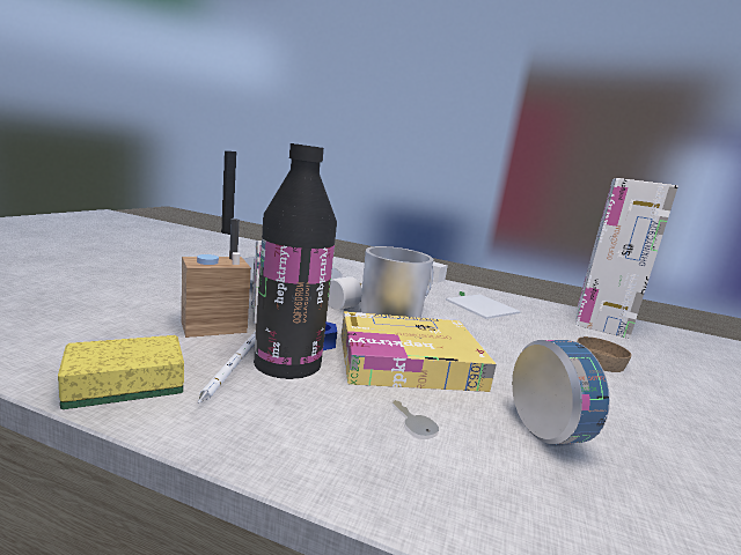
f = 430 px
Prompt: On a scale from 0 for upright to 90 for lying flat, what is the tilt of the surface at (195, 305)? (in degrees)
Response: 0

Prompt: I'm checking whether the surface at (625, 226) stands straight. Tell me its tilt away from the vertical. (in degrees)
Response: 0

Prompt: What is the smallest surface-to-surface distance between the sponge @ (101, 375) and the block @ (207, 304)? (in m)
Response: 0.059

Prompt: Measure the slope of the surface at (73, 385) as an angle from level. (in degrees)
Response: 90

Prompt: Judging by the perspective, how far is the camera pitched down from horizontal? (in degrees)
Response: 15

